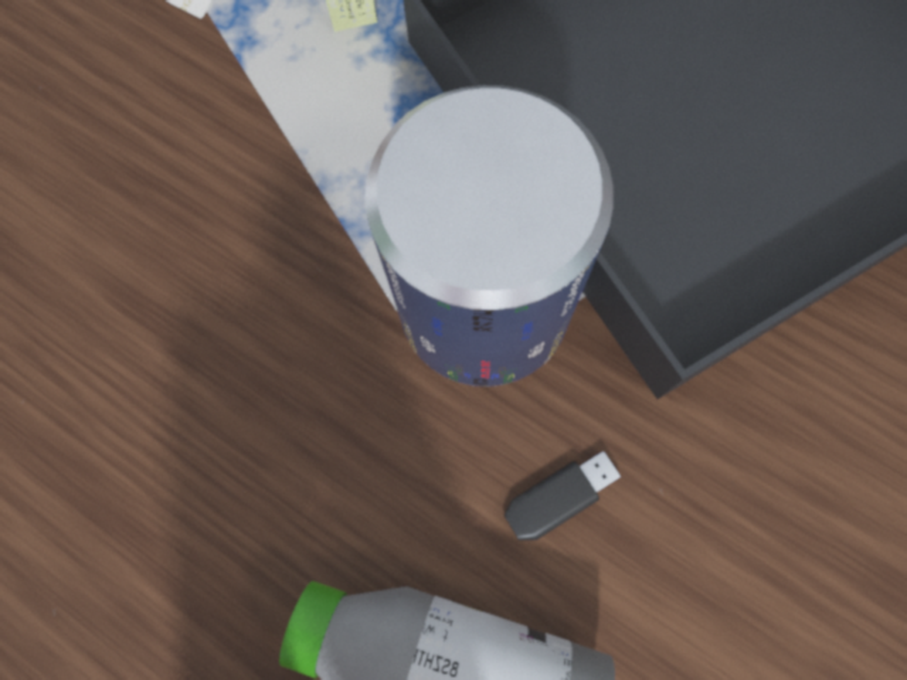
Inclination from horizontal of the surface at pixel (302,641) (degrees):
10
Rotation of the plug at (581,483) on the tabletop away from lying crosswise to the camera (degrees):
31
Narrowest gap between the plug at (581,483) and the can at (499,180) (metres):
0.040
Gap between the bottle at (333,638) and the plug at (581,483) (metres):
0.032
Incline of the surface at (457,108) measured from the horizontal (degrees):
0
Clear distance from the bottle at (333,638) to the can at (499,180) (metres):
0.083
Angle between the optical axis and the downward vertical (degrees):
16
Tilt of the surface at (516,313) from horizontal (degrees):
90
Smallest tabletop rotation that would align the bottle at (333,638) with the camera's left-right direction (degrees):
17
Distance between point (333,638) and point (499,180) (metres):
0.162
